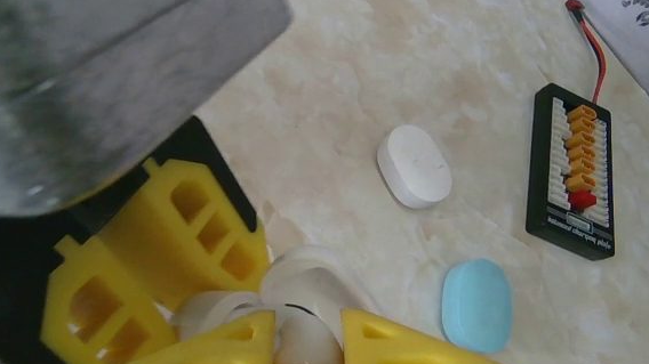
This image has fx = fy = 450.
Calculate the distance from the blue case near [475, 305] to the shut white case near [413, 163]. 0.099m.
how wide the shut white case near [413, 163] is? 0.045m.
